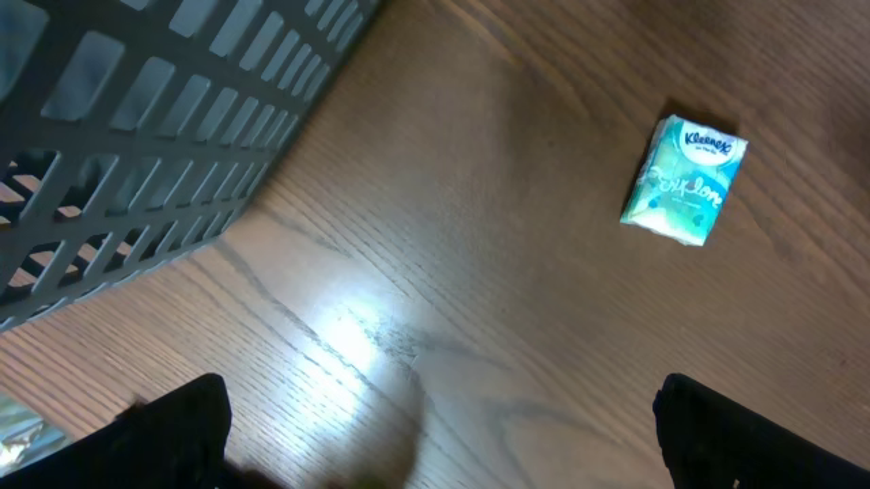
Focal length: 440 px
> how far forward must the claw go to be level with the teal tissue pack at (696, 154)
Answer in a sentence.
In the gripper's forward direction, the gap from the tips to the teal tissue pack at (696, 154) measures 0.207 metres.
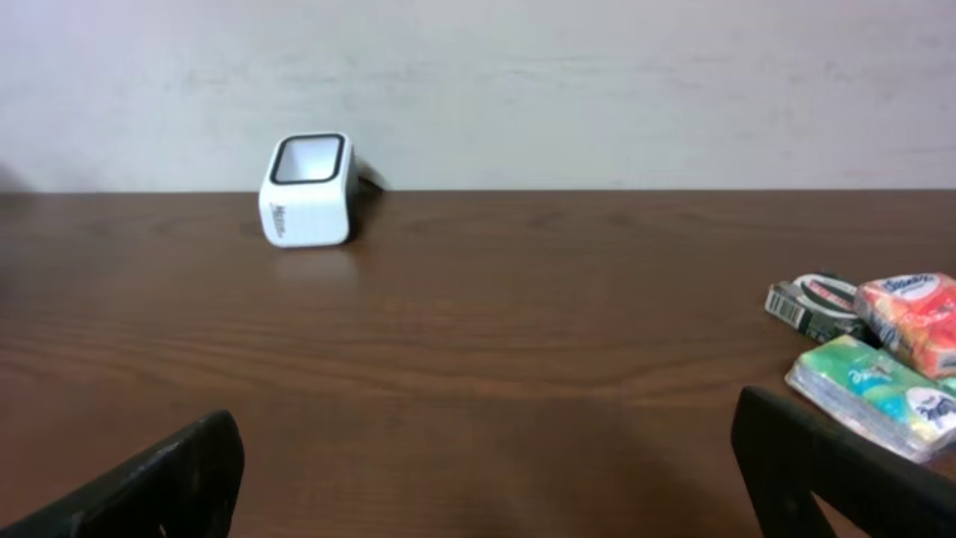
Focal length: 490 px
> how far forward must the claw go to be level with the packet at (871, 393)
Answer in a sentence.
In the gripper's forward direction, the gap from the tips to the packet at (871, 393) measures 0.147 metres.
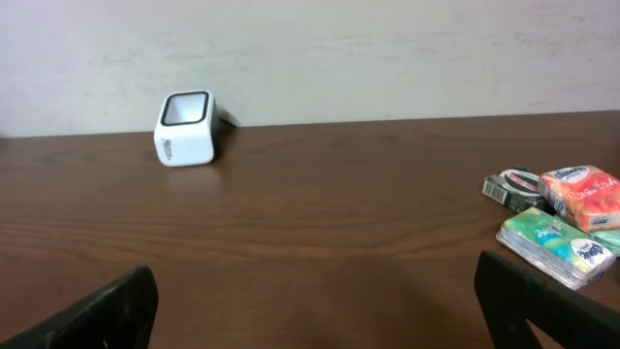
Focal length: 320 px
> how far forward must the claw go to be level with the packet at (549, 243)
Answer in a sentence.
In the gripper's forward direction, the gap from the tips to the packet at (549, 243) measures 0.155 metres.
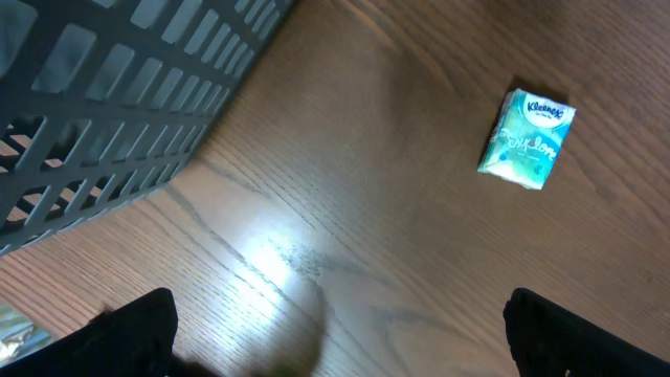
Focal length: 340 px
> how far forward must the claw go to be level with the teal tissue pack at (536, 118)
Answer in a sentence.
In the gripper's forward direction, the gap from the tips to the teal tissue pack at (536, 118) measures 0.207 metres.
